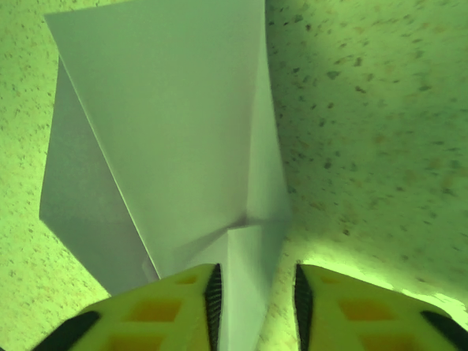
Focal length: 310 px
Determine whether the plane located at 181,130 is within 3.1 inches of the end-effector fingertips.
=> Yep
